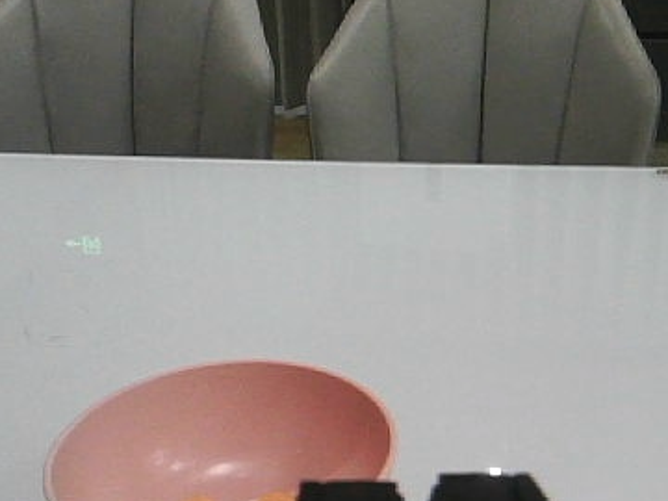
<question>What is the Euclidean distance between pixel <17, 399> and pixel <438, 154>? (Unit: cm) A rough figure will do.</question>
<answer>90 cm.</answer>
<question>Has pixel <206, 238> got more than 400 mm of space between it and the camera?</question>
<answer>Yes.</answer>
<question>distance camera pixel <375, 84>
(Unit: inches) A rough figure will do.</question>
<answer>50 in.</answer>
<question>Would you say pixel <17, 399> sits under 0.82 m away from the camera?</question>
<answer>Yes.</answer>
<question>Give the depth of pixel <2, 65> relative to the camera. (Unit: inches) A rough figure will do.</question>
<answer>54 in.</answer>
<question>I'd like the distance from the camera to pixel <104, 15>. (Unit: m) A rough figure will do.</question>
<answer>1.41 m.</answer>
